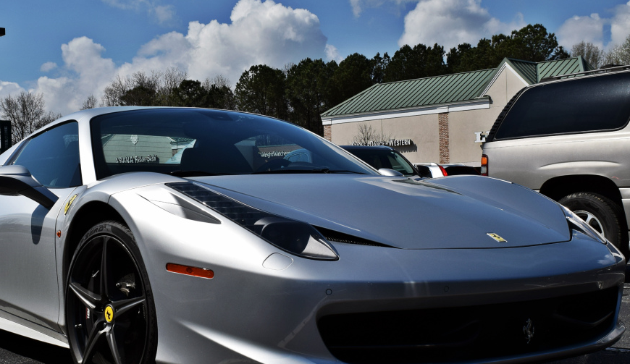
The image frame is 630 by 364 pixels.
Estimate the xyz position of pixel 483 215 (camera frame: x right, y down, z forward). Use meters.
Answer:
(0.65, 0.13, 3.06)

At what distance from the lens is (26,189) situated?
3.49 metres

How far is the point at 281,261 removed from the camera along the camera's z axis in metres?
2.41

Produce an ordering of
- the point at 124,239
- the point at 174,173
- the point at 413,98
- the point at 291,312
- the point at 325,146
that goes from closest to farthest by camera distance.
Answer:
1. the point at 291,312
2. the point at 124,239
3. the point at 174,173
4. the point at 325,146
5. the point at 413,98

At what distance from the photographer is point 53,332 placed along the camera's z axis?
3.29 meters

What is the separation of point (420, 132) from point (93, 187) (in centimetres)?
4867

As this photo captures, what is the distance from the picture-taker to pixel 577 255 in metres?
2.88

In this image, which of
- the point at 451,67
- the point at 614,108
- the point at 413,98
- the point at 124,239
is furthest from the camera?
the point at 451,67

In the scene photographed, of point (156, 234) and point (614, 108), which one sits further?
point (614, 108)

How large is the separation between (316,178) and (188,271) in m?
0.94

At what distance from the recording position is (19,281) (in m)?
3.50

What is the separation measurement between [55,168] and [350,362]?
194cm

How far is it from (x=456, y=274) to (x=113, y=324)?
128cm

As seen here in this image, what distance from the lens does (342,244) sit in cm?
255

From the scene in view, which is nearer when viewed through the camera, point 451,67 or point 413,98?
point 413,98

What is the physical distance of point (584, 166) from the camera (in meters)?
6.69

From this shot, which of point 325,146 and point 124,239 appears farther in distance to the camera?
point 325,146

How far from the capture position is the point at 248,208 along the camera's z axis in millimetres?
2689

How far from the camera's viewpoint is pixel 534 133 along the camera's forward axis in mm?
7168

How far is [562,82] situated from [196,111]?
14.0 ft

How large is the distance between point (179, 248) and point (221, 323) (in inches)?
11.6

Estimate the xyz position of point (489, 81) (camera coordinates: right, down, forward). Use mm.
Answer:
(10593, -6127, 48626)

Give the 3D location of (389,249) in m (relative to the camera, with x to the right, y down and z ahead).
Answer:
(0.24, 0.22, 2.56)
